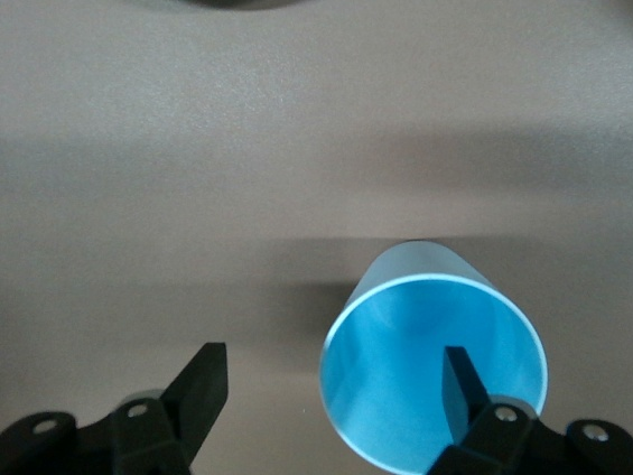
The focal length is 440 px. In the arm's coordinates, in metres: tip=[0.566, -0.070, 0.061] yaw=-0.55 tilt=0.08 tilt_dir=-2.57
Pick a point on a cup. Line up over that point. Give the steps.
Cup: pixel (415, 375)
Going straight down, the gripper lands at: (334, 375)
Offset right in the picture ~ 0.034 m
Offset up in the picture ~ -0.024 m
Picture right, in the arm's axes = (cos(yaw), sin(yaw)) = (cos(-0.55), sin(-0.55)) = (0.853, -0.523)
Picture up, in the arm's axes = (-sin(yaw), cos(yaw)) = (0.523, 0.853)
Move = offset right * picture right + offset up * picture up = 0.034 * (0.853, -0.523) + (-0.024) * (0.523, 0.853) = (0.016, -0.038) m
New position = tip + move = (0.566, -0.070) + (0.016, -0.038) = (0.582, -0.108) m
Length of the move = sqrt(0.016**2 + (-0.038)**2) = 0.041 m
Lined up already (within 0.02 m)? 0.041 >= 0.02, so no
